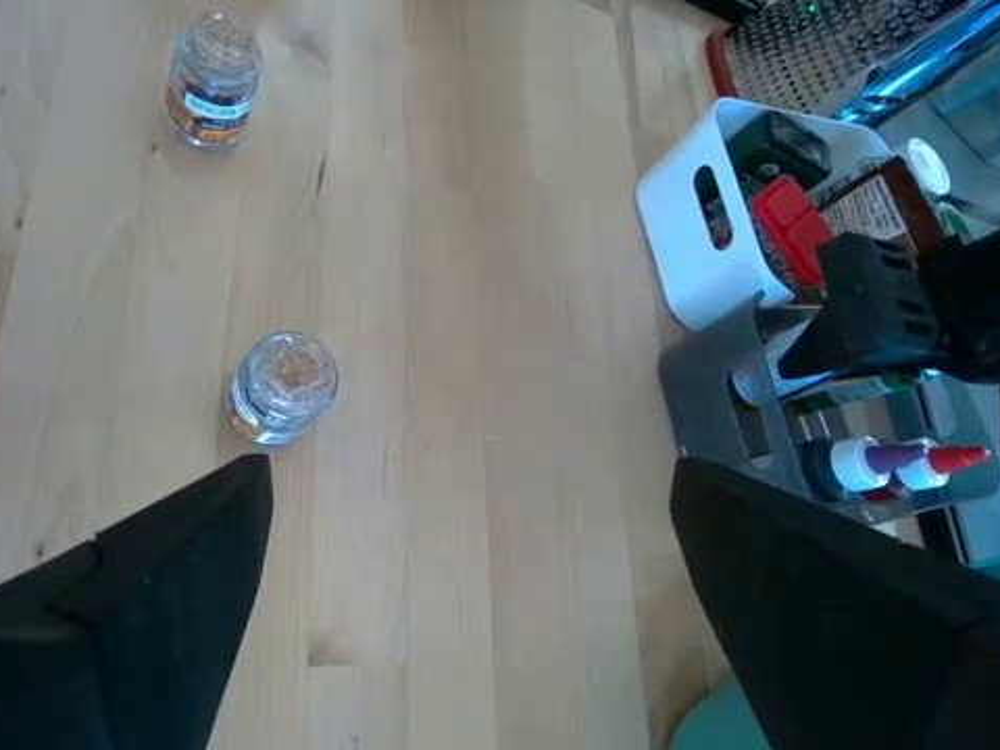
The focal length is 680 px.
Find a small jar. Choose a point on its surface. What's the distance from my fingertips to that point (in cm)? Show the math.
Where the fingertips would meet: at (480, 486), depth ≈ 10.9 cm
Small jar: at (217, 53), depth ≈ 30.6 cm
Ahead = object depth − fingertip depth = 30.6 − 10.9 = 19.7 cm
Right of the fingertips ≈ -10.0 cm
Down from the fingertips ≈ -16.3 cm
Total distance = √(ahead² + right² + down²) = √(19.7² + (-10.0)² + (-16.3)²) = 27.5 cm
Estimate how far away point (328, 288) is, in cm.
35.9
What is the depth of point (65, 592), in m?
0.063
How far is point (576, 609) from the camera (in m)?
0.361
